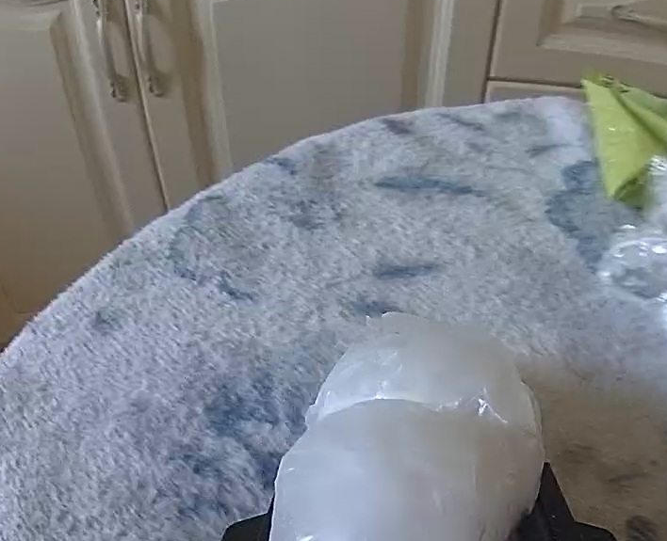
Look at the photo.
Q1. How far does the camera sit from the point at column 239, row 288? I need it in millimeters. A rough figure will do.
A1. 162 millimetres

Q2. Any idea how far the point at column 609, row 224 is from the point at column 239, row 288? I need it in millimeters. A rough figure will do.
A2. 118 millimetres

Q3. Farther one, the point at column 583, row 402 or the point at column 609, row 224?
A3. the point at column 609, row 224

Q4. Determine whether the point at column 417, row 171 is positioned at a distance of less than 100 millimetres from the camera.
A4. no

